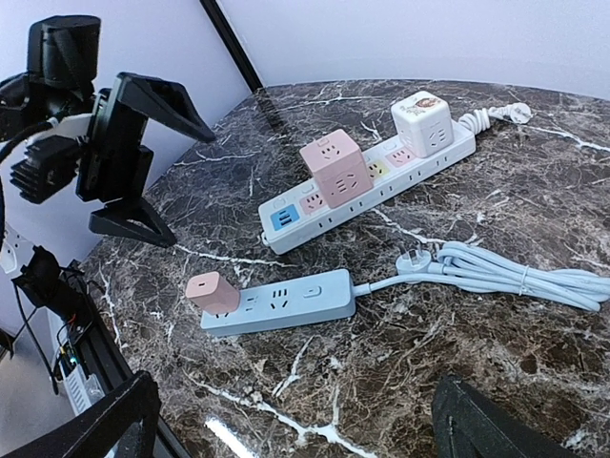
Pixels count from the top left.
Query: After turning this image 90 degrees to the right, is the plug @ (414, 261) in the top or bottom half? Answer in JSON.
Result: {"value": "bottom"}
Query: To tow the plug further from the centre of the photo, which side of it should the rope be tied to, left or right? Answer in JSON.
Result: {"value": "right"}
